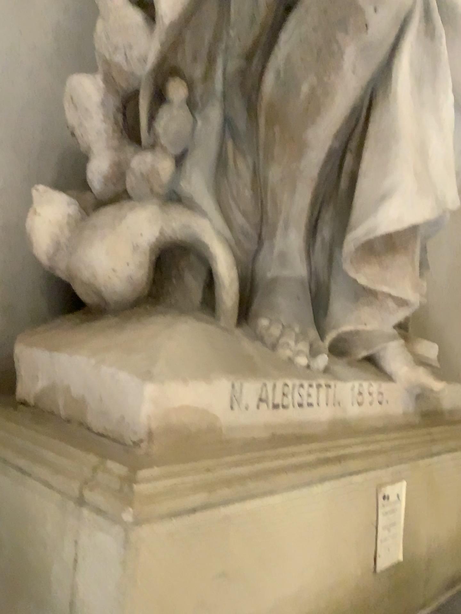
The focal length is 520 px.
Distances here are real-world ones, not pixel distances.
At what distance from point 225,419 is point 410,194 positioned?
62 cm

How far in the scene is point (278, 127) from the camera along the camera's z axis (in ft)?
4.16

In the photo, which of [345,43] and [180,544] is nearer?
[180,544]

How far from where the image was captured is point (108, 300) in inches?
53.1

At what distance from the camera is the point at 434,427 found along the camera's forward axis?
64.1 inches

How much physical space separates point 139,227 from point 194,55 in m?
0.47

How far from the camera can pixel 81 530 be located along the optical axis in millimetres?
825

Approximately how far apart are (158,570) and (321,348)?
72 centimetres

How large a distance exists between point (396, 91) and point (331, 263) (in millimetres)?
460

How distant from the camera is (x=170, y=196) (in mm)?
1389

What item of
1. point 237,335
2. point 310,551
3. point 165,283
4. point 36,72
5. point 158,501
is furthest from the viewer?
point 36,72

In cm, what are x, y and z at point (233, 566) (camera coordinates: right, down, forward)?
(0, 46, 92)

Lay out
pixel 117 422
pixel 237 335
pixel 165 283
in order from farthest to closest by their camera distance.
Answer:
pixel 165 283 → pixel 237 335 → pixel 117 422

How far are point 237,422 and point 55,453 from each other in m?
0.36

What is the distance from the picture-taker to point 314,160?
4.31 ft

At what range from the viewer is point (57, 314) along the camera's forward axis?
1793 mm

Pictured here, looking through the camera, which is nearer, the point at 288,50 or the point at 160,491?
the point at 160,491

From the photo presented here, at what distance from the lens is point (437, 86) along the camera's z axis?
123cm

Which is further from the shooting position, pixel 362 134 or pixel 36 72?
pixel 36 72

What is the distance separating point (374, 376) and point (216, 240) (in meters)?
0.61

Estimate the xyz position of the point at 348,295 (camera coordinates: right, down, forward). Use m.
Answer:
(0.31, -0.03, 1.38)

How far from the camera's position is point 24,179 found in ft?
5.57

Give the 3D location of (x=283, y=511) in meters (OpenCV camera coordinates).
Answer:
(0.10, 0.41, 1.02)
